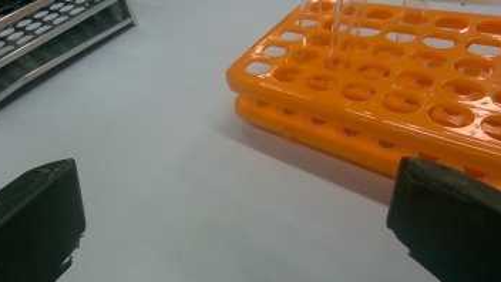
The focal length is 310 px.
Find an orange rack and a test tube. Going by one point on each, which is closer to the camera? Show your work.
Orange rack: pixel (417, 100), depth ≈ 16.1 cm
Test tube: pixel (338, 53), depth ≈ 19.9 cm
Comparison: 16.1 < 19.9
Answer: orange rack
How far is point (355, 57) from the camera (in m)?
0.19
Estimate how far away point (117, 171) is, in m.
0.23
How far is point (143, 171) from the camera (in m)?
0.23
